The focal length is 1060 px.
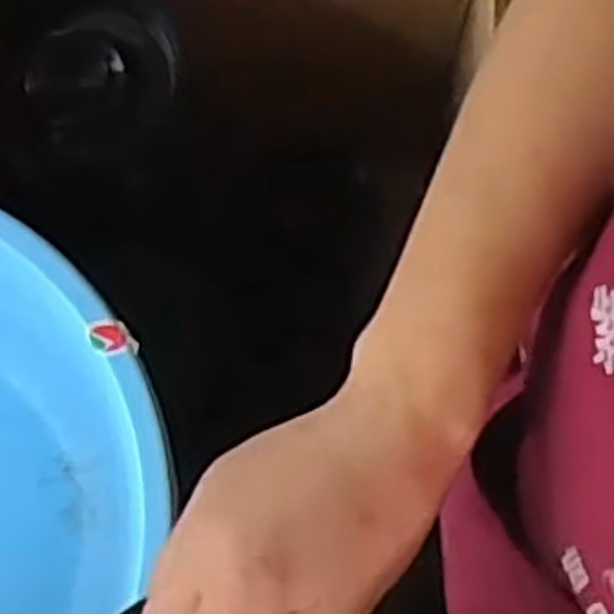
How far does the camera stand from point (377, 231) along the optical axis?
1004mm

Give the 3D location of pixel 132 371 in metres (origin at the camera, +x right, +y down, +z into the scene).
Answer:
(-0.087, 0.032, 0.523)

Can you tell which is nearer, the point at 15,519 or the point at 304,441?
the point at 304,441

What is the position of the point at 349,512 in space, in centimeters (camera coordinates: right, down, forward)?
(1.4, 6.8, 35.0)

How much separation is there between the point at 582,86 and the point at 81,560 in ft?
1.305

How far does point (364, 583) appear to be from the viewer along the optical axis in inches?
13.78

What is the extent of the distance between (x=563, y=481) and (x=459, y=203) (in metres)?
0.105

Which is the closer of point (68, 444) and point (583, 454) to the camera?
point (583, 454)

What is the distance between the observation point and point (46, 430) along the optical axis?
2.095ft

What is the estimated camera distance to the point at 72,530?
623mm

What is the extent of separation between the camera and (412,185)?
992 millimetres

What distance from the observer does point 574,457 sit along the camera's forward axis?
372 millimetres

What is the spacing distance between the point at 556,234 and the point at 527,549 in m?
0.153

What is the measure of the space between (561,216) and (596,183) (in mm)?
18

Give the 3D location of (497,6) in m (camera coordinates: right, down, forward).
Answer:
(0.158, -0.250, 0.907)

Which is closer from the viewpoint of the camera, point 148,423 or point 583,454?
point 583,454

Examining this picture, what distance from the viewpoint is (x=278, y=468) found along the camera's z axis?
1.160 ft

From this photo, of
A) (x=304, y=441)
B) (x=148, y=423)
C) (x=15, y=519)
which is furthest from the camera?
(x=15, y=519)

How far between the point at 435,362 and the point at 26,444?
1.169 ft

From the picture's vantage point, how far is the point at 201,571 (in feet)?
1.146

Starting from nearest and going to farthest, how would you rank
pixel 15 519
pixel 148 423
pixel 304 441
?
pixel 304 441
pixel 148 423
pixel 15 519

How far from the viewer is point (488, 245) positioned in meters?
0.369

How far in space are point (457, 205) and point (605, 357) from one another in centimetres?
7.3
